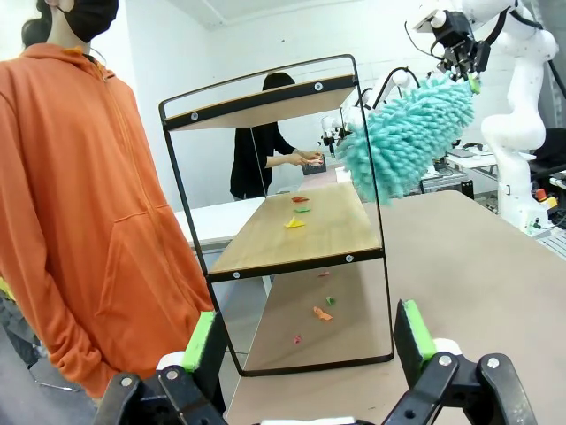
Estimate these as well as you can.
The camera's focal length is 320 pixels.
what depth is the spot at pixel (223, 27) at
130 inches.
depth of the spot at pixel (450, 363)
3 inches.
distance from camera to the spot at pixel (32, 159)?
15 inches.
